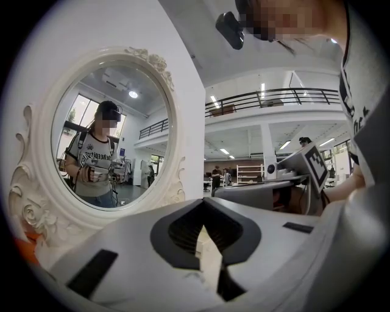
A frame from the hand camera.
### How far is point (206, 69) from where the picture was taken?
Approximately 97.9in.

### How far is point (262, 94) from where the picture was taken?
Approximately 105.7in.

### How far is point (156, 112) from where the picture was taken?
Approximately 164.7in.

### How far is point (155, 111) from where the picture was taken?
Approximately 167.9in.

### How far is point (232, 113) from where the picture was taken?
Approximately 100.5in.

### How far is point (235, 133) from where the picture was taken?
Approximately 113.9in.

